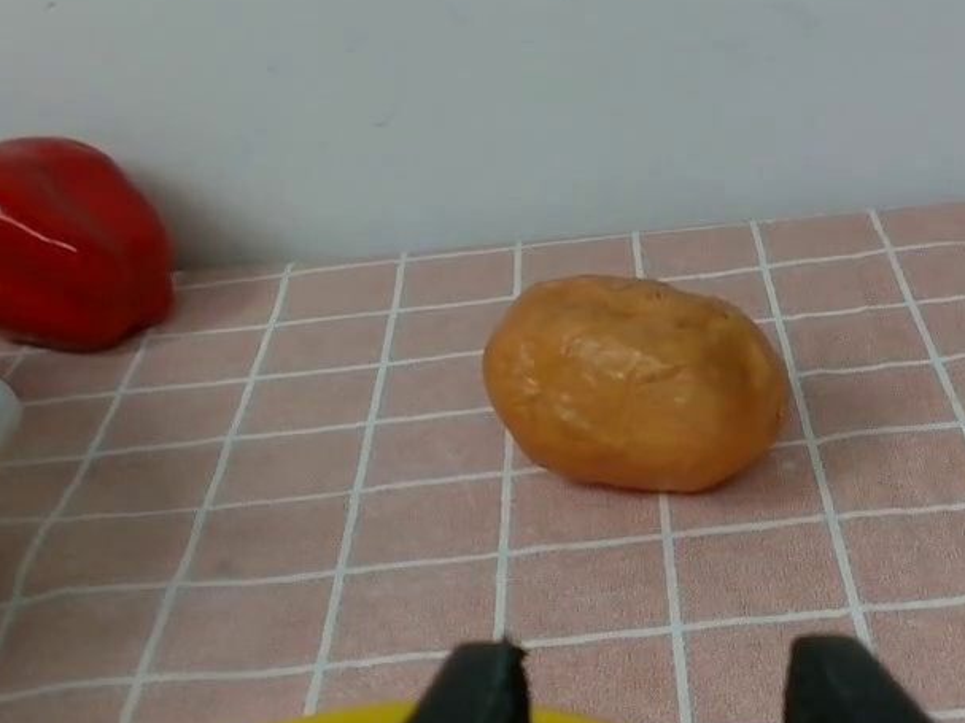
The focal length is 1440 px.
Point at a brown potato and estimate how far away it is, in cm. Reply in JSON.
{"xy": [631, 371], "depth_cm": 36.8}
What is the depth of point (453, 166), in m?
0.55
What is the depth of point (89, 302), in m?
0.49
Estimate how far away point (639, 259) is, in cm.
53.6
